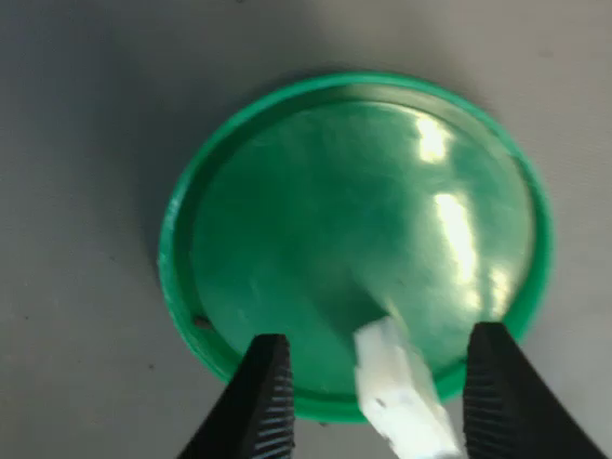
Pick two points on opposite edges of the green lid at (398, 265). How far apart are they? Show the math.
True size ≈ 9.0 cm
Edge pixels: (188, 166), (525, 325)
Size in pixels = sqrt((525 - 188)^2 + (325 - 166)^2) = 373 px
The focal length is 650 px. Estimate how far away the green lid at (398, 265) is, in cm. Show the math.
Depth = focal length * true size / size in pixels = 650 * 9.0 / 373 = 15.7 cm
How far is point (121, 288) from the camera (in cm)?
16.0
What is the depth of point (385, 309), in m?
0.161
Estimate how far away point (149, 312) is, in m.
0.163
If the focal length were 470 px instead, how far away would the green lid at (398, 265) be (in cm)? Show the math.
Depth = focal length * true size / size in pixels = 470 * 9.0 / 373 = 11.3 cm
